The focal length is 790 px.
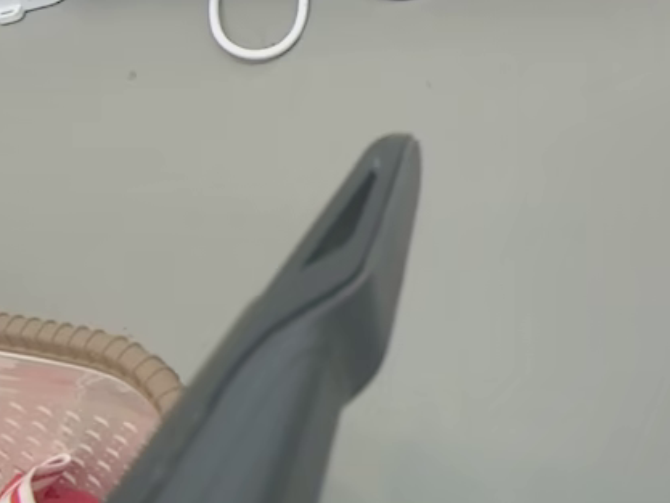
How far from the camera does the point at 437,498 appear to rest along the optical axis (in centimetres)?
39.1

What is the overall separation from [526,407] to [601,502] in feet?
0.192

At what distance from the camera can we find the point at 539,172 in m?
0.472

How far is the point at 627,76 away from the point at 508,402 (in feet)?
0.769

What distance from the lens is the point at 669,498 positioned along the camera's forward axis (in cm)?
35.2

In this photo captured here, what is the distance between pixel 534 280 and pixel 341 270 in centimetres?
36.5

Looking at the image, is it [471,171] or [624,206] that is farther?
[471,171]

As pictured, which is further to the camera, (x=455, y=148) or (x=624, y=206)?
(x=455, y=148)

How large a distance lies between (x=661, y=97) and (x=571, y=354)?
0.188 metres

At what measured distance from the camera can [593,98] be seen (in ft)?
1.607

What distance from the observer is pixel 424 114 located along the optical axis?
526 millimetres

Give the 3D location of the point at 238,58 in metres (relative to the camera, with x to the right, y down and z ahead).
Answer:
(-0.071, -0.143, 0.613)

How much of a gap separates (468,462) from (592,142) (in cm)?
20.5

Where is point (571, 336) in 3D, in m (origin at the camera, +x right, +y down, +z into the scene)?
(0.120, 0.047, 0.410)

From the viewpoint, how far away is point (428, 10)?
586 mm

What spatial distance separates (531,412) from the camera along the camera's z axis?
1.301ft

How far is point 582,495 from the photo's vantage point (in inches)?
14.48

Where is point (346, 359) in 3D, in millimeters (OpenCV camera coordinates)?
(1, 11, 87)

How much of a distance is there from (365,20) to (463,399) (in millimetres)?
314

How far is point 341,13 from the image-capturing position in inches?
24.06
